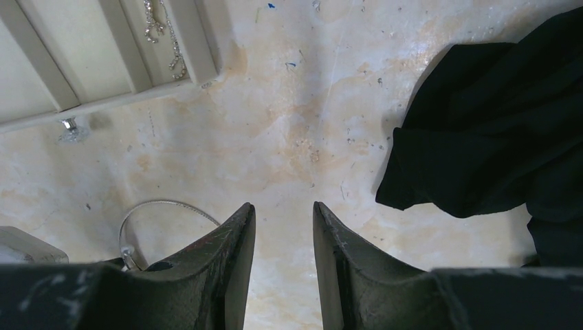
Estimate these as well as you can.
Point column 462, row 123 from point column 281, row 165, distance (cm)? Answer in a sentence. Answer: The segment joining point column 462, row 123 and point column 281, row 165 has a length of 11.5 cm.
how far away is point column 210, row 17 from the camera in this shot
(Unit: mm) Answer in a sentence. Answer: Relative to the camera, point column 210, row 17 sits at a depth of 177 mm.
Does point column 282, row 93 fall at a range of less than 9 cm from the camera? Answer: no
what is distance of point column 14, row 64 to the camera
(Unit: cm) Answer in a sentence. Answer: The depth of point column 14, row 64 is 20.8 cm.
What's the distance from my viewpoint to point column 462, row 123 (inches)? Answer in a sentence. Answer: Point column 462, row 123 lies at roughly 6.2 in from the camera.
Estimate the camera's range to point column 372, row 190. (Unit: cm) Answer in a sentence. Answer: Along the camera's viewing axis, point column 372, row 190 is 21.0 cm out.
